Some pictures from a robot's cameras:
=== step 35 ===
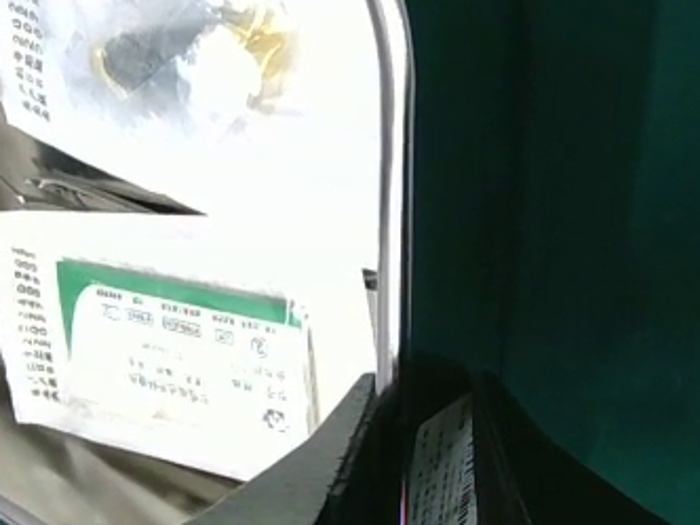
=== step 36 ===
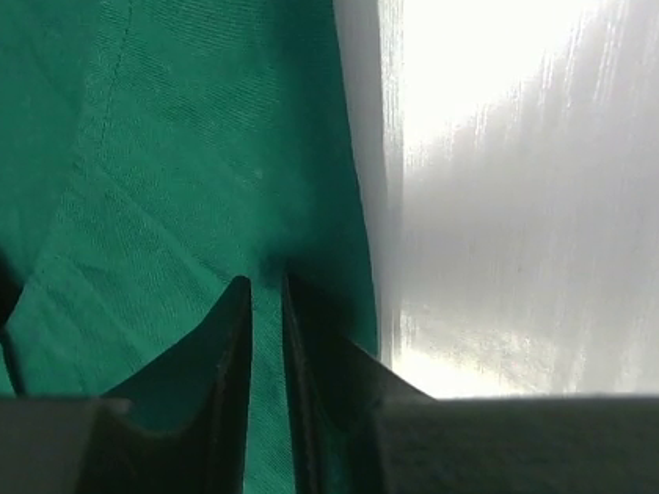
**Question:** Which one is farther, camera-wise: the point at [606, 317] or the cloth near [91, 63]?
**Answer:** The cloth near [91, 63].

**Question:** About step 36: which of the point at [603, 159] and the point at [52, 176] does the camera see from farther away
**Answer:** The point at [52, 176].

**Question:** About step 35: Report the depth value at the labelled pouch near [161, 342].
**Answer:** Approx. 19.0 centimeters.

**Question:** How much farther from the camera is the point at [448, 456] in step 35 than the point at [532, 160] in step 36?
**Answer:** 4.0 centimeters.

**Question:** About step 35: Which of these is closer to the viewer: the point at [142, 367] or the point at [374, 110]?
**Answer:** The point at [374, 110].

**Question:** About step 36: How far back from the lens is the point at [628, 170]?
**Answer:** Approx. 9.2 centimeters.

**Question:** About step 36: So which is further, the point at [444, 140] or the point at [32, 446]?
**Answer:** The point at [444, 140].

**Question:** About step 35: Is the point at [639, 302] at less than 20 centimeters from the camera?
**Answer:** Yes.

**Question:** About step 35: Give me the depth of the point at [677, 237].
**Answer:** Approx. 12.8 centimeters.

